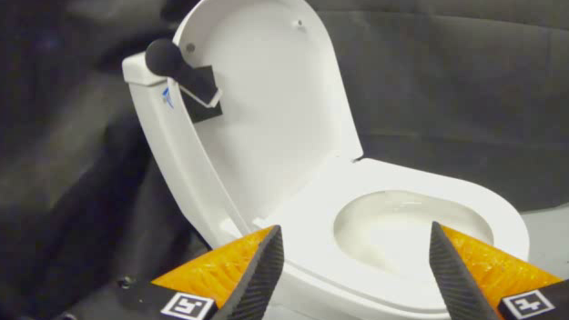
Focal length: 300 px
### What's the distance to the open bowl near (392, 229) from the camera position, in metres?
0.531 metres

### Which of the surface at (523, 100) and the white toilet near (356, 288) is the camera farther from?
the surface at (523, 100)

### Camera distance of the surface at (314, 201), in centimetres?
51.9 centimetres

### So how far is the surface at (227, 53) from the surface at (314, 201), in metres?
0.313 metres

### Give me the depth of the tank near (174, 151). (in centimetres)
42.0 centimetres

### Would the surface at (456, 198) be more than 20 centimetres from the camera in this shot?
yes

